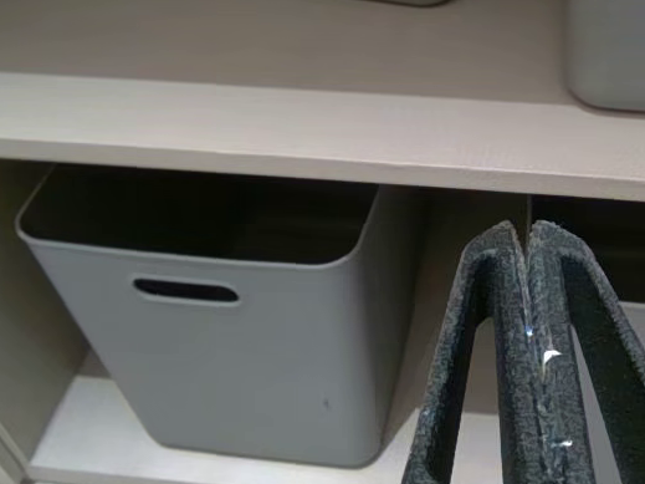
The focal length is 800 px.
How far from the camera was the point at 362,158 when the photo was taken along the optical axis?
0.46 meters

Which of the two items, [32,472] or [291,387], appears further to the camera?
[32,472]

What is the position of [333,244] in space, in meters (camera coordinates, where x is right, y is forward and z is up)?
(0.014, 0.892, -0.002)

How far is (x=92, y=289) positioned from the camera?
626mm

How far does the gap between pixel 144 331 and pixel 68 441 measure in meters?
0.24

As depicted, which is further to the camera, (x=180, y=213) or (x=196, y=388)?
(x=180, y=213)

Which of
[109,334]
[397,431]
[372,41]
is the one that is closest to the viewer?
[372,41]

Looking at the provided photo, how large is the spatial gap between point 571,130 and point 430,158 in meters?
0.09

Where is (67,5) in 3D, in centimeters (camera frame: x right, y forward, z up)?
(-17.7, 61.1, 16.7)

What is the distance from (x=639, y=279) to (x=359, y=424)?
0.33 metres

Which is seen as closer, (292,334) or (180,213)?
(292,334)

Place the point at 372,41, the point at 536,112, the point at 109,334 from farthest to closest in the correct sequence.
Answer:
the point at 109,334, the point at 372,41, the point at 536,112

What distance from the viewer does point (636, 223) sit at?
795 mm

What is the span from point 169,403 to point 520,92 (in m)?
0.43

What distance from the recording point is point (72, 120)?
1.683 ft

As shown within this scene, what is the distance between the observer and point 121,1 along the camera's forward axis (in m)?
0.61

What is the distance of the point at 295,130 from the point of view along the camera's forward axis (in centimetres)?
48.5

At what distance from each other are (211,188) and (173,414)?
0.795ft

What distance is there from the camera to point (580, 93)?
1.511ft

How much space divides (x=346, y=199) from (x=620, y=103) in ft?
1.58

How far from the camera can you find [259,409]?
715mm

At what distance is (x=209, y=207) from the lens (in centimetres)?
87.6

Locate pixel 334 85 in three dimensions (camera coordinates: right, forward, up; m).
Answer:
(0.009, 0.514, 0.098)
